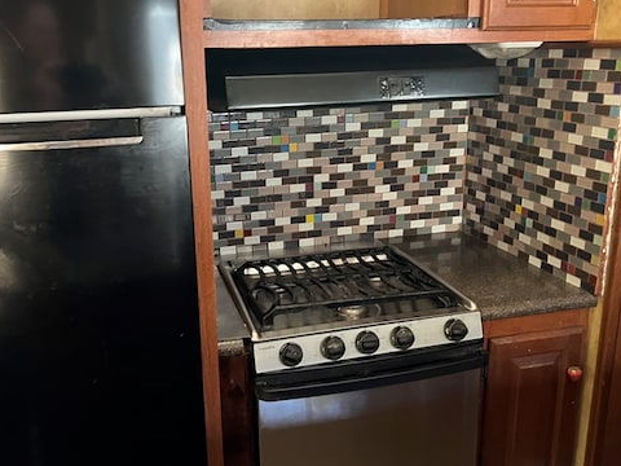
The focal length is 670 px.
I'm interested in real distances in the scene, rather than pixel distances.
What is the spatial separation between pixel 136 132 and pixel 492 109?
47.2 inches

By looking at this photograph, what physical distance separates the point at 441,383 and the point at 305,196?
70cm

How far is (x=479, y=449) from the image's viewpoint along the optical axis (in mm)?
1781

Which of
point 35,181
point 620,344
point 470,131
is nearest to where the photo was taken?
point 35,181

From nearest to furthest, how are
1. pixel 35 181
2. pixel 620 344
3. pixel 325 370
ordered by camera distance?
pixel 35 181
pixel 325 370
pixel 620 344

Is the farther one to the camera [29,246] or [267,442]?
[267,442]

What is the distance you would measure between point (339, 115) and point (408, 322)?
0.72 m

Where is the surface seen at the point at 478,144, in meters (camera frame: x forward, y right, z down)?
(2.13, 0.53, -0.28)

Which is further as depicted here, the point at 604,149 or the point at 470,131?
the point at 470,131

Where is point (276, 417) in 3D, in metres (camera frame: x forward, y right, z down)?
(1.53, -0.08, 0.42)

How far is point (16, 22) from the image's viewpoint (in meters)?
1.16

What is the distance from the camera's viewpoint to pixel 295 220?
6.73ft

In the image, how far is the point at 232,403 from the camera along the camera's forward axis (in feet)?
5.04

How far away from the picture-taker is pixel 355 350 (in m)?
1.54

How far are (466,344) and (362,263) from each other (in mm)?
403

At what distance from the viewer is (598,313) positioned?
5.85 ft

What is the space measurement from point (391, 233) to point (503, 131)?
0.46 metres

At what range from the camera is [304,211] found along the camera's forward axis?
2055mm

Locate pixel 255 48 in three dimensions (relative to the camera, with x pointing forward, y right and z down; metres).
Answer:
(1.55, -0.13, -0.43)

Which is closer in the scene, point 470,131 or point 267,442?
point 267,442

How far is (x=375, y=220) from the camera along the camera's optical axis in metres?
2.14

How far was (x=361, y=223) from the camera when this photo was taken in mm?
2128

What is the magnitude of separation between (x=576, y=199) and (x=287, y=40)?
0.88 metres
